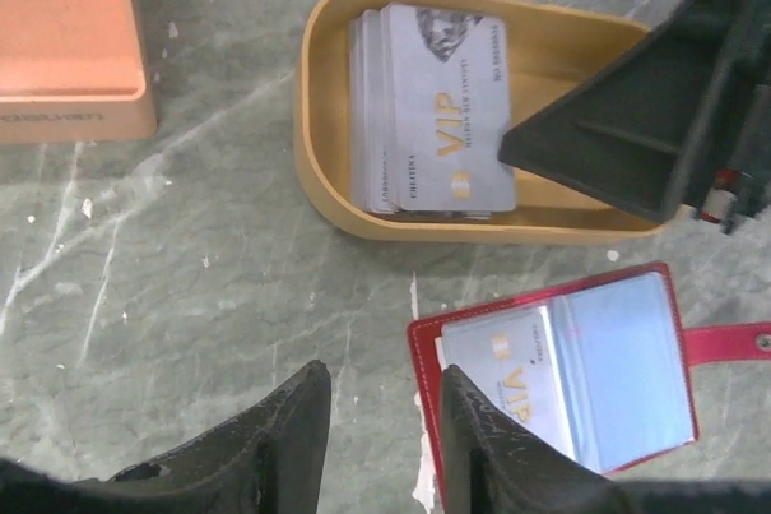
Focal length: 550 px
### Find the distance between the pale VIP credit card at 500,345 and the camera. No need to be exact.
About 27 centimetres

### what's the side-to-side gap from the fingers to the pale VIP credit card at 500,345
No need to be exact.
5 centimetres right

### By how much, and which way, is the dark red card holder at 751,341 off to the side of the gripper? No need to be exact.
19 centimetres right

### I need the approach-axis distance from the fingertips to the dark red card holder. No need to be exact.
About 10 centimetres

